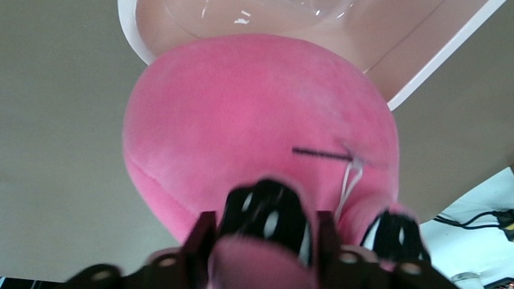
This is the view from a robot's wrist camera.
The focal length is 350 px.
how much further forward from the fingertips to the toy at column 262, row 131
2.7 cm
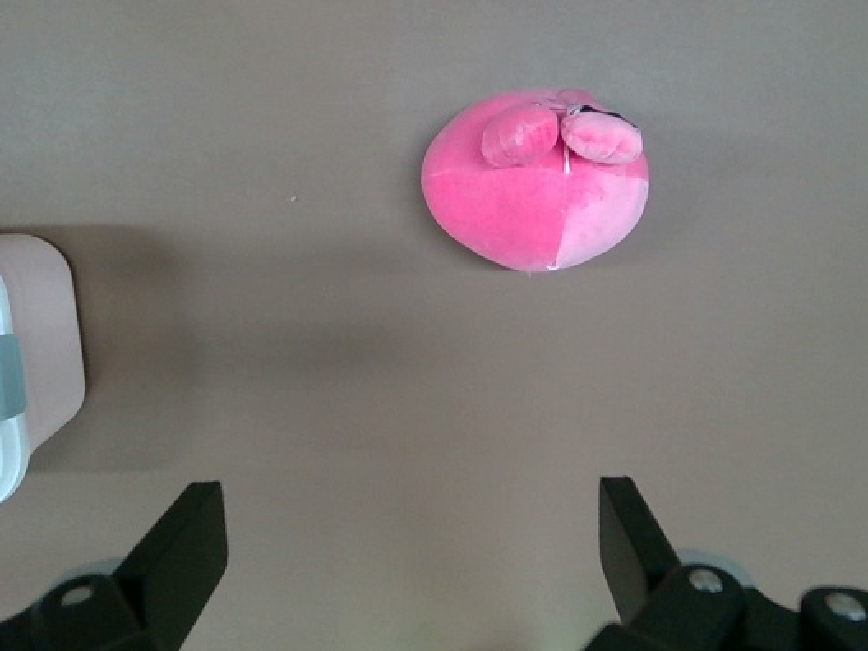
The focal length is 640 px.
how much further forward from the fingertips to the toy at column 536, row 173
29.8 cm
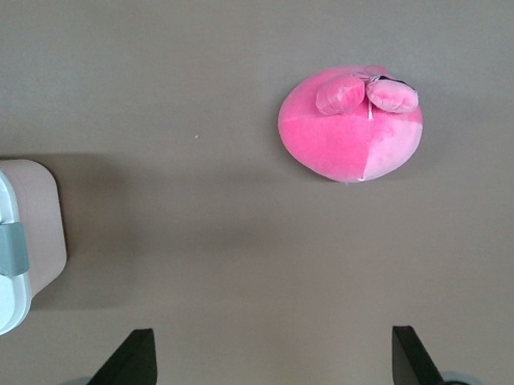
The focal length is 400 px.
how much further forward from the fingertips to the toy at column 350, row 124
29.9 cm
